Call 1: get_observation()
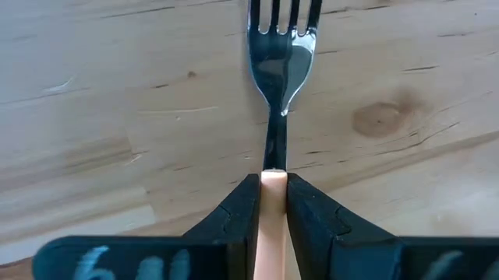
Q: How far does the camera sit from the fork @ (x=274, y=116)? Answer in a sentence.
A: It's about 9.6 cm away.
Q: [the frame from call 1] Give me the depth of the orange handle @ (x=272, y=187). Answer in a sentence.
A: Its depth is about 9.7 cm.
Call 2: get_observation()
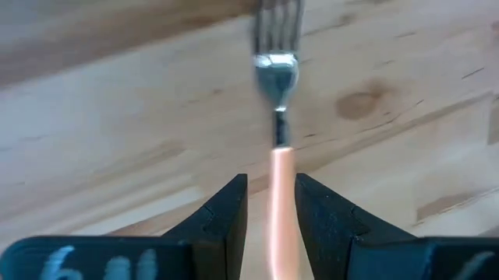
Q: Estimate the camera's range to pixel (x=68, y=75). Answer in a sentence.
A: It's about 11.5 cm away.
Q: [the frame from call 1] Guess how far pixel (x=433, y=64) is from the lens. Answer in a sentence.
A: I'd estimate 11.3 cm.
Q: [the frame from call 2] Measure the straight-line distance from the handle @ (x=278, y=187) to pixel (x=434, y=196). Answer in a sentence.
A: My estimate is 13.4 cm.
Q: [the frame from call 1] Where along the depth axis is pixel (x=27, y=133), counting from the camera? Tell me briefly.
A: Depth: 8.6 cm.
